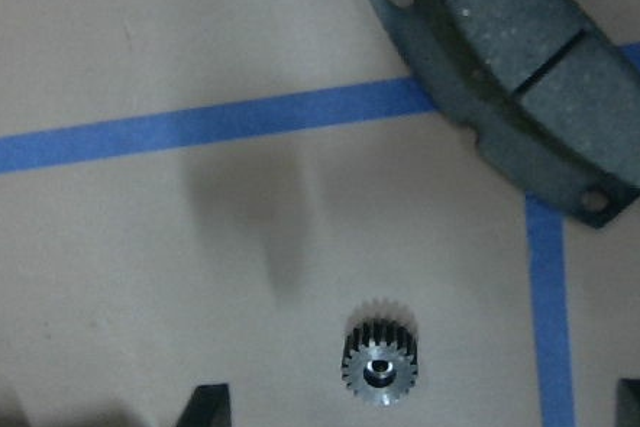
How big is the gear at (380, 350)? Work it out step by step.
Actual size: about 2.4 cm
Endpoints: (380, 319), (380, 404)
Size in pixels = 404 - 319 = 85 px
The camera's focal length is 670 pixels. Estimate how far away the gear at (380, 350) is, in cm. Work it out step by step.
Depth = focal length * actual size / size in pixels = 670 * 2.4 / 85 = 18.9 cm
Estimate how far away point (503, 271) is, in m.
0.190
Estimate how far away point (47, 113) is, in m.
0.180
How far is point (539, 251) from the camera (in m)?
0.188
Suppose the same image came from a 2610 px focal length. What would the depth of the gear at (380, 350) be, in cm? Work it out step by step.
Depth = focal length * actual size / size in pixels = 2610 * 2.4 / 85 = 73.7 cm
